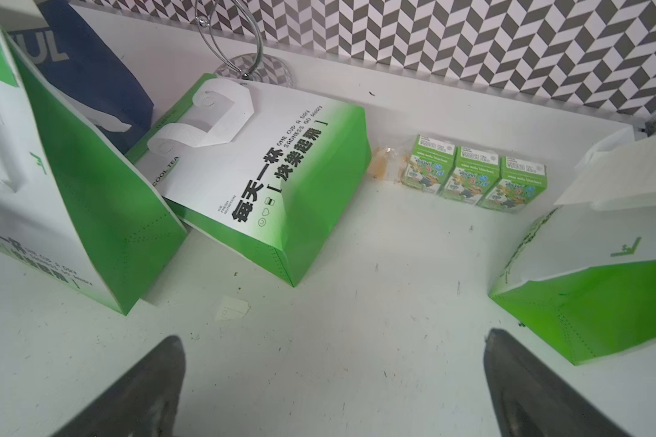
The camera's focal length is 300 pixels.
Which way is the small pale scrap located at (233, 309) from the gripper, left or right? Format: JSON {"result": "left"}
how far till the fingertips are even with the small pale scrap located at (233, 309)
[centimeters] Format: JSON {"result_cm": 18.5}
